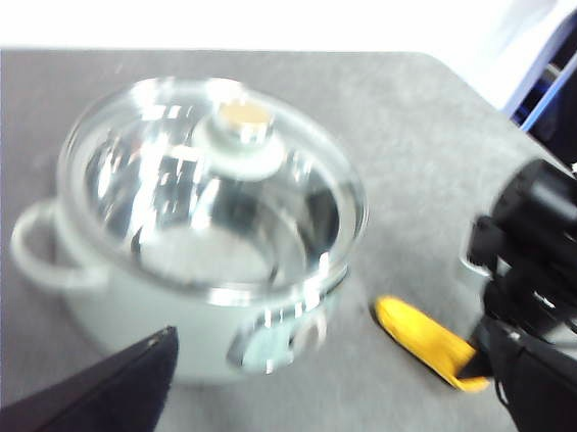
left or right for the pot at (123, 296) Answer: left
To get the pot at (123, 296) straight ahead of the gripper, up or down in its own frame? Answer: down
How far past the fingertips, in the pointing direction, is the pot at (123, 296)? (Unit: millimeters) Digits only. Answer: 169
